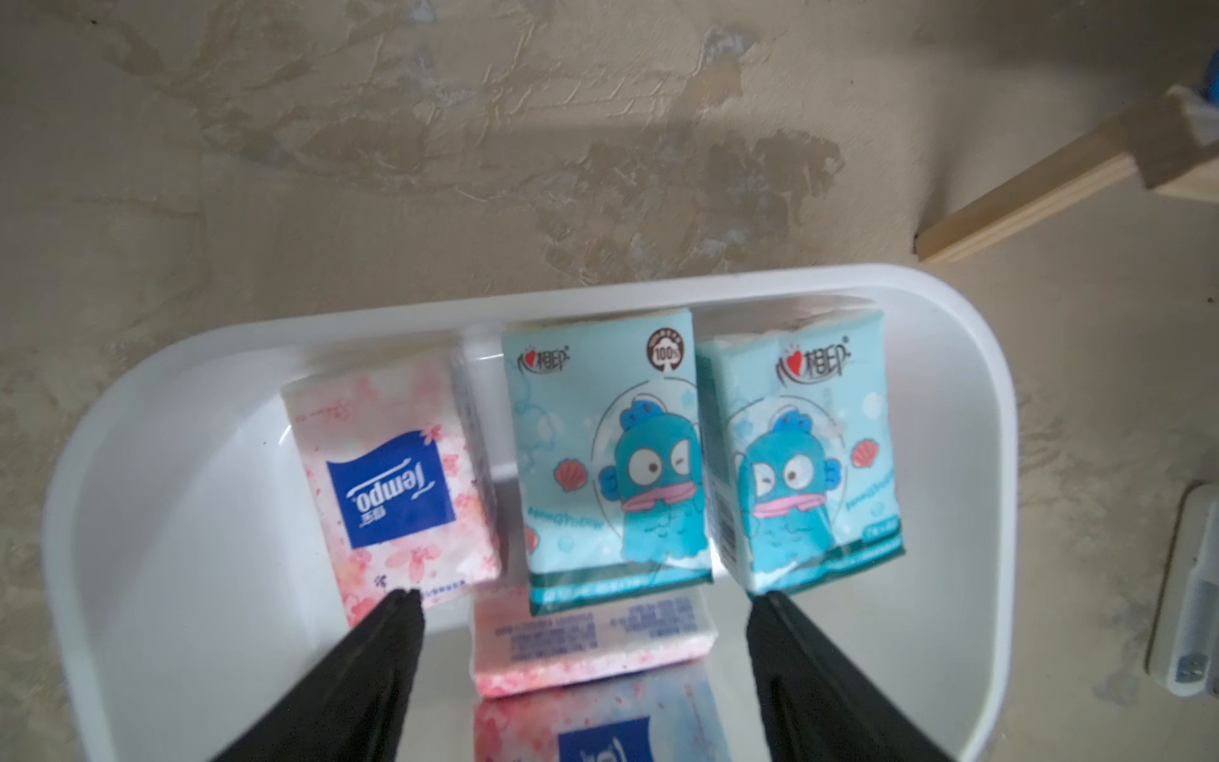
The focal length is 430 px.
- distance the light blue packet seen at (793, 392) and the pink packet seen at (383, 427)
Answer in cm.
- 11.6 centimetres
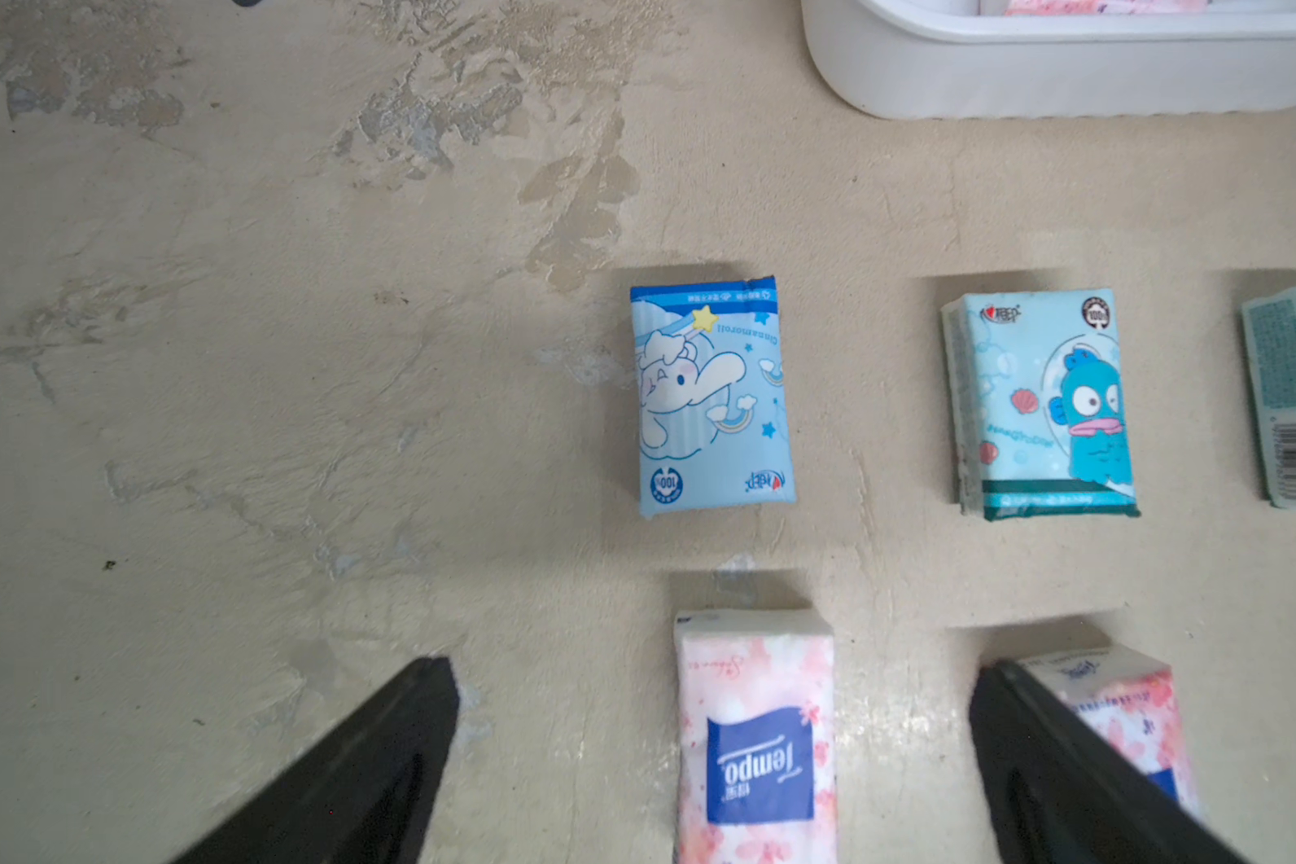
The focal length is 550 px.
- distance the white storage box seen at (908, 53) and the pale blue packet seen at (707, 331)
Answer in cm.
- 10.0 centimetres
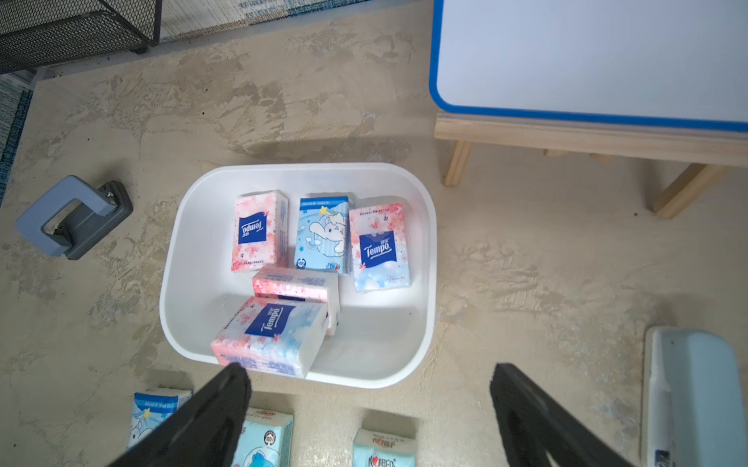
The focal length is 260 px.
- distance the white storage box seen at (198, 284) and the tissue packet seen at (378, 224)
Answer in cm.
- 19.7 centimetres
